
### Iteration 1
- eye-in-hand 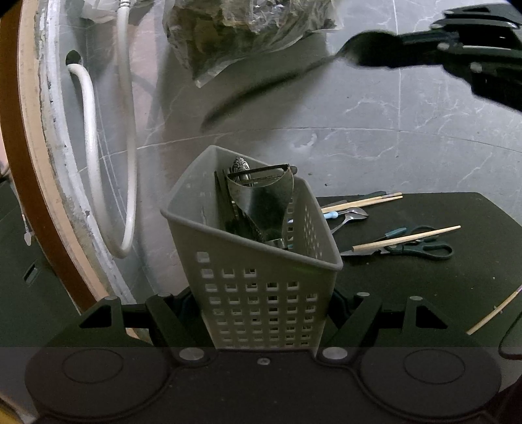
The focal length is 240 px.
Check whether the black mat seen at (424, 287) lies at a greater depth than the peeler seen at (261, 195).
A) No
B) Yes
B
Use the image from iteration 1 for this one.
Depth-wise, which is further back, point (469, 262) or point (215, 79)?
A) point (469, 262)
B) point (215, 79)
B
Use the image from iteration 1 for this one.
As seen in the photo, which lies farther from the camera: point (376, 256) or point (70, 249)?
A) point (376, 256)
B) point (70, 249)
B

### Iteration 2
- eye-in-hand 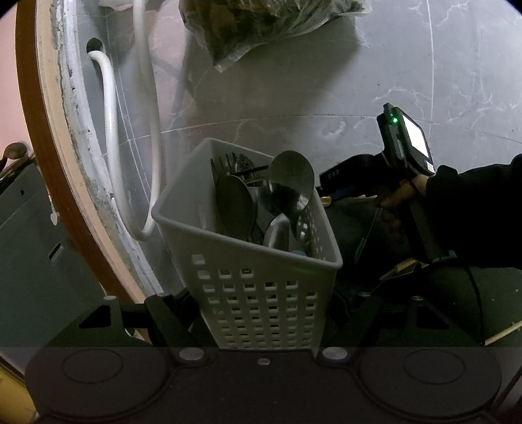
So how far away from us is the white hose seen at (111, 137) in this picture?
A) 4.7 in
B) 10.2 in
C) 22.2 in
B

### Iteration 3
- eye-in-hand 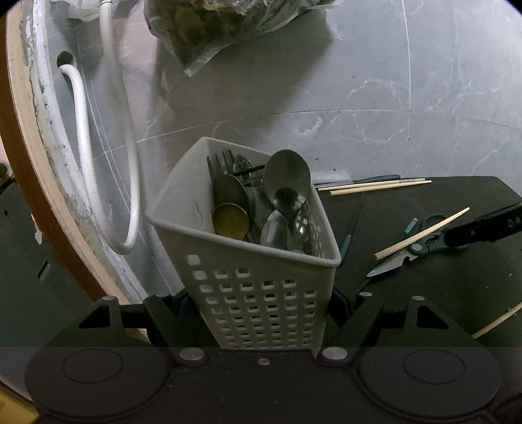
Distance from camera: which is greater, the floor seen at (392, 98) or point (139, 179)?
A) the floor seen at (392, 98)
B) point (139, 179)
B
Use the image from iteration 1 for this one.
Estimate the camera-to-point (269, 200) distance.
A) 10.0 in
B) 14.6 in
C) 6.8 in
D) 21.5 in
C
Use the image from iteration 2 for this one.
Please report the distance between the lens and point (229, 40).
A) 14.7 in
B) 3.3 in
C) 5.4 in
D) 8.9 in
D
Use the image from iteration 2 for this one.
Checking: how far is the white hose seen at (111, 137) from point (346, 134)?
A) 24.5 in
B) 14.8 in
B
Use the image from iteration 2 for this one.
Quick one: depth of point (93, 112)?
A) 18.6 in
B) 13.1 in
B
